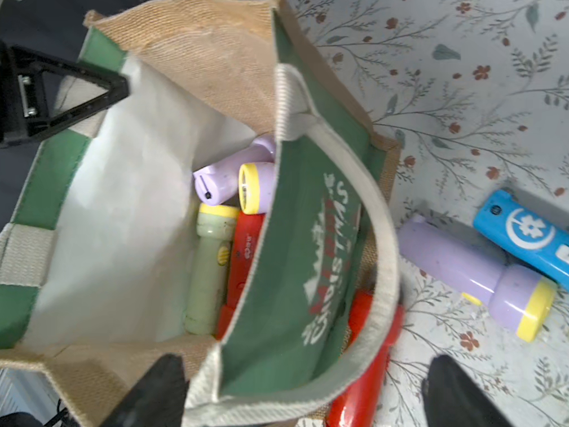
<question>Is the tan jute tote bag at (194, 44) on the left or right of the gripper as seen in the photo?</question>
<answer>left</answer>
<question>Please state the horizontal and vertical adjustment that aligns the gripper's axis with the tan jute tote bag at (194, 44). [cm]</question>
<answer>8.7 cm left; 3.4 cm up</answer>
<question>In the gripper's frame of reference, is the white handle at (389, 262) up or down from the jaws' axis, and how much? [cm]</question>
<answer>7.9 cm down</answer>
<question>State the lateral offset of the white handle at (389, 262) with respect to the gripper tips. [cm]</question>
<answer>5.1 cm right</answer>
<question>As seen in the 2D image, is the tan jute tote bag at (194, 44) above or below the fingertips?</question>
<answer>above</answer>
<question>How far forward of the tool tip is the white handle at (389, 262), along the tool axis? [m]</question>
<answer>0.133 m</answer>
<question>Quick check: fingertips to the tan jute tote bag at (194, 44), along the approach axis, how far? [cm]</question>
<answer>22.4 cm</answer>
